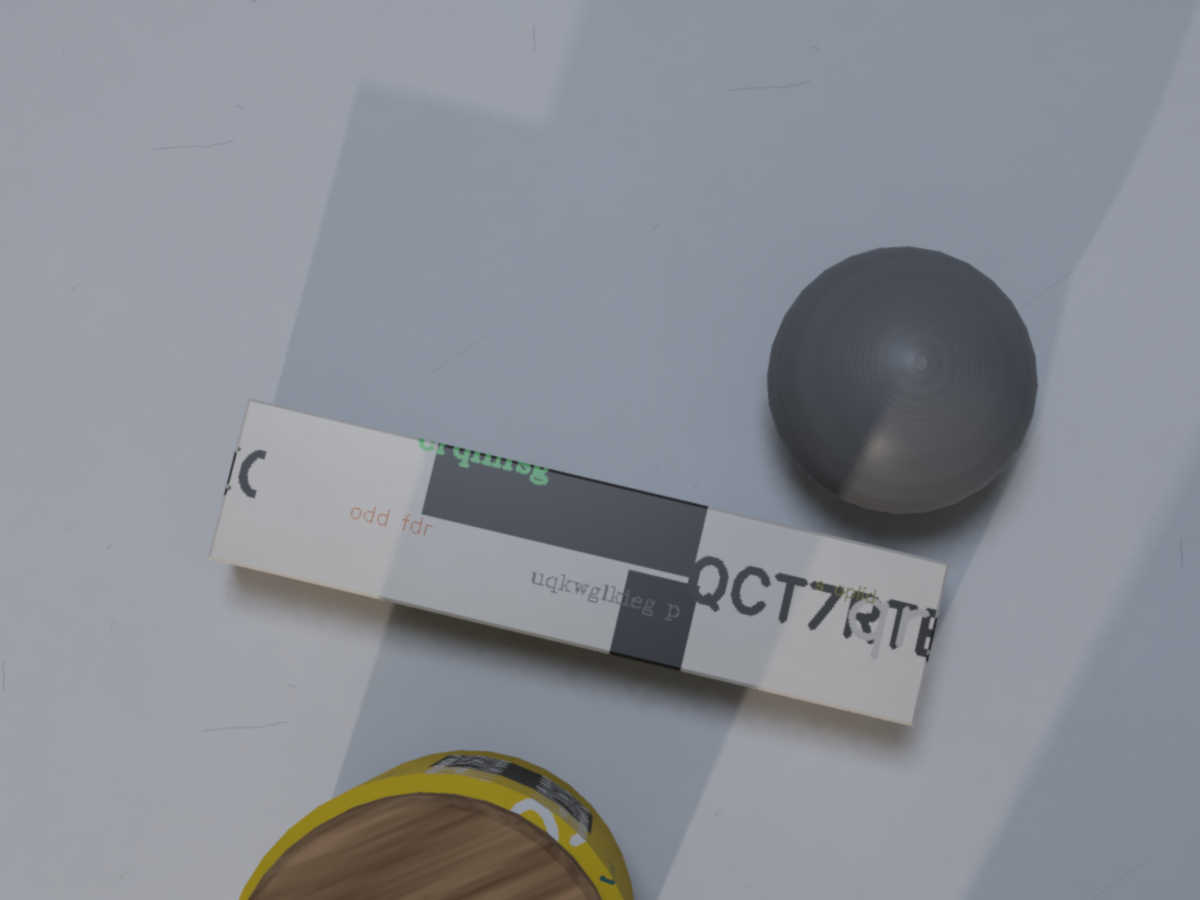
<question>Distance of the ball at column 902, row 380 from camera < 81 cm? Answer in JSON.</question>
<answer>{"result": true}</answer>
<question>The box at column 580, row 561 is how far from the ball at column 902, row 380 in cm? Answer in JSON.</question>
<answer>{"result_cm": 9.1}</answer>
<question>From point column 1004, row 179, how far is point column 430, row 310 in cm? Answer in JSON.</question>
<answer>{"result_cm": 15.7}</answer>
